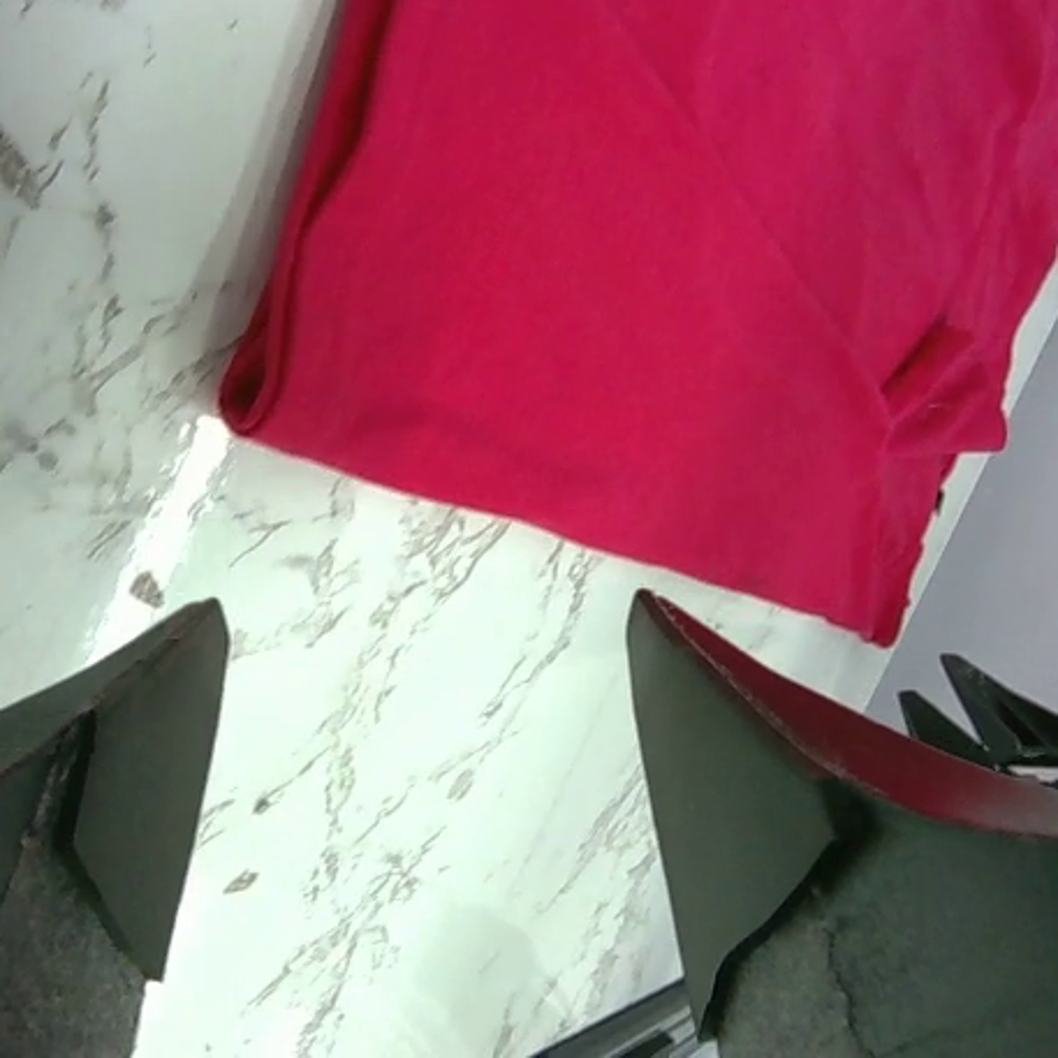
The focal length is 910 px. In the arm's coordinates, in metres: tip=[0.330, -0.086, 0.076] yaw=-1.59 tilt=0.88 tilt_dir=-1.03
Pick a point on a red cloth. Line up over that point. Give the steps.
Red cloth: pixel (667, 246)
Going straight down, the gripper lands at: (200, 497)
Error right in the picture ≈ 0.167 m
Error up in the picture ≈ 0.030 m
Picture right, in the arm's axes = (cos(yaw), sin(yaw)) = (cos(-1.59), sin(-1.59)) = (-0.019, -1.000)
Picture up, in the arm's axes = (-sin(yaw), cos(yaw)) = (1.000, -0.019)
Move = error right · picture right + error up · picture up = 0.167 · (-0.019, -1.000) + 0.030 · (1.000, -0.019) = (0.027, -0.168) m
New position = tip + move = (0.330, -0.086) + (0.027, -0.168) = (0.357, -0.254) m
Length of the move = √(0.027² + (-0.168)²) = 0.170 m
Lined up before moving (within 0.02 m)? 0.170 ≥ 0.02, so no
